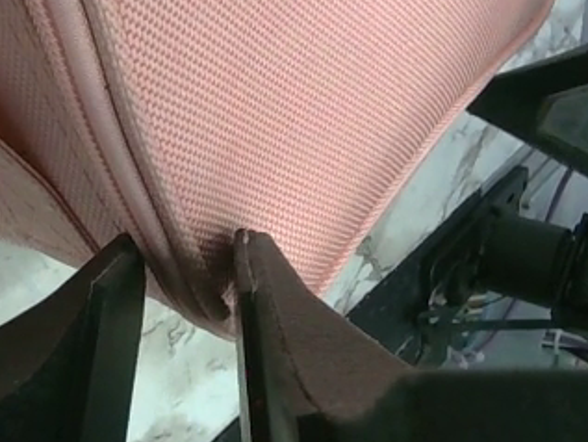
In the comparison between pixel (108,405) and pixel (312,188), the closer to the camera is pixel (108,405).
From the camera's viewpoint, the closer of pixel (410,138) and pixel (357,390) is pixel (357,390).
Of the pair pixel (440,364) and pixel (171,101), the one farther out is pixel (440,364).
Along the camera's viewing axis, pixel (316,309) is 10.2 cm out.
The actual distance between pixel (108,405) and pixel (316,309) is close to 3.4 cm.
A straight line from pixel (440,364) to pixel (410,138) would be 41.8 cm long.
